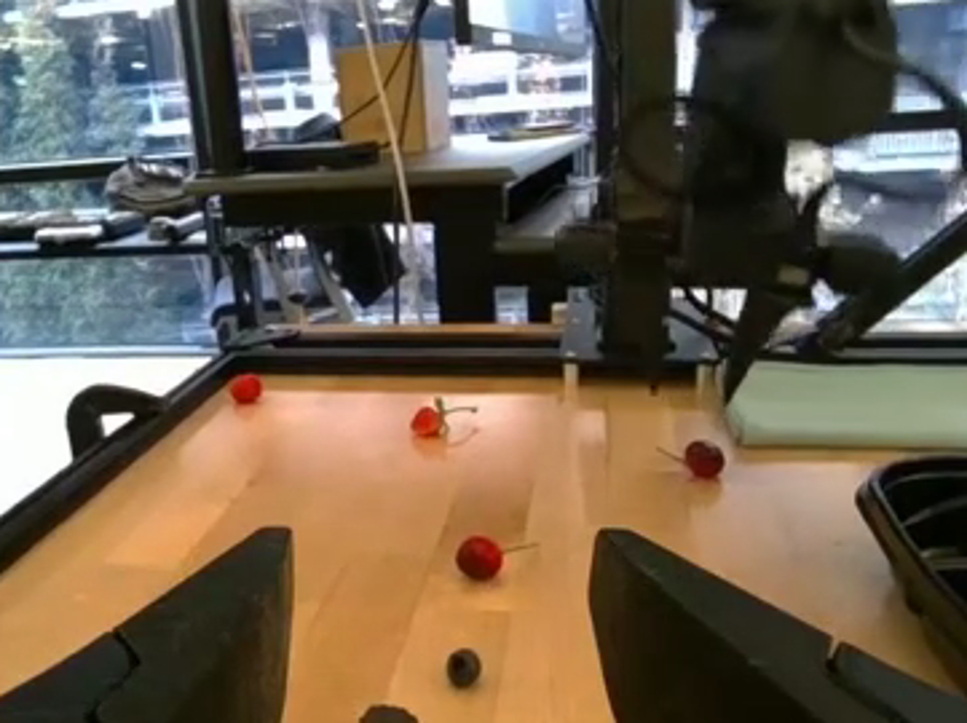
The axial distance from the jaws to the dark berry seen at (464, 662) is 24cm.
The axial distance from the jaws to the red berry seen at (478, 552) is 33cm.
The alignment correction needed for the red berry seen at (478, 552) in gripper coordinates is 5cm to the right and 18cm down.
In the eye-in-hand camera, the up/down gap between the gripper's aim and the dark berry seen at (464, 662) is 18cm down.
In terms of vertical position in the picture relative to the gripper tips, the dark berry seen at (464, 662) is further down.
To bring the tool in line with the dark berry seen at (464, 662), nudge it right.
